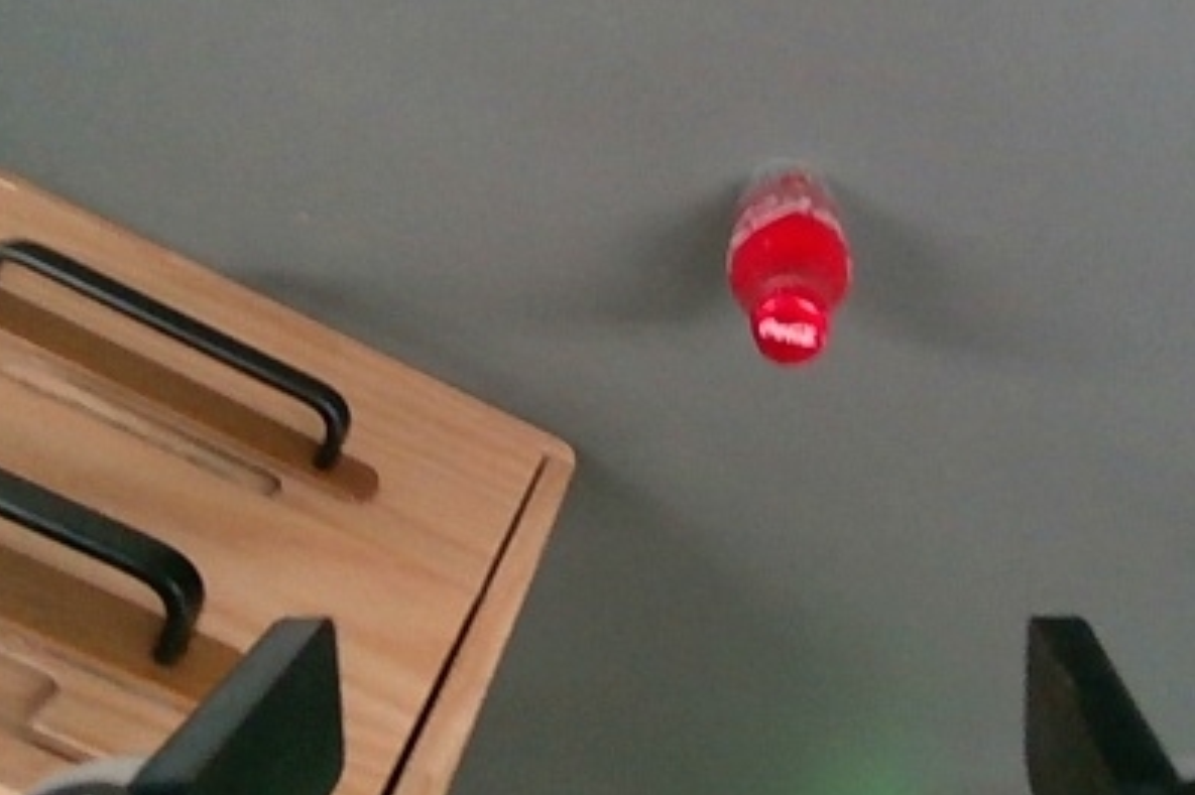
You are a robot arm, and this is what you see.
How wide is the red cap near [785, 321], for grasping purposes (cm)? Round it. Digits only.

3

